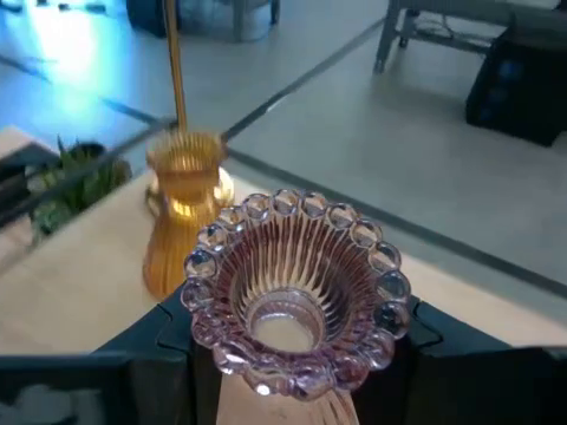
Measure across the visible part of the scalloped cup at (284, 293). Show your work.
Physical size: about 3.9 cm
Edge pixels: (185, 282), (405, 308)
Size in the image = sqrt((405 - 185)^2 + (308 - 282)^2) = 222 px
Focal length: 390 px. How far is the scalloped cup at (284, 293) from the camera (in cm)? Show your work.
Depth = focal length * physical size / size in the image = 390 * 3.9 / 222 = 6.9 cm
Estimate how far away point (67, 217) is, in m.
0.386
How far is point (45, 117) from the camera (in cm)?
229.5
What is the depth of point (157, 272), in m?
0.225
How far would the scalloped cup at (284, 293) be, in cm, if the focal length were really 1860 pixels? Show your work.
Depth = focal length * physical size / size in the image = 1860 * 3.9 / 222 = 32.7 cm
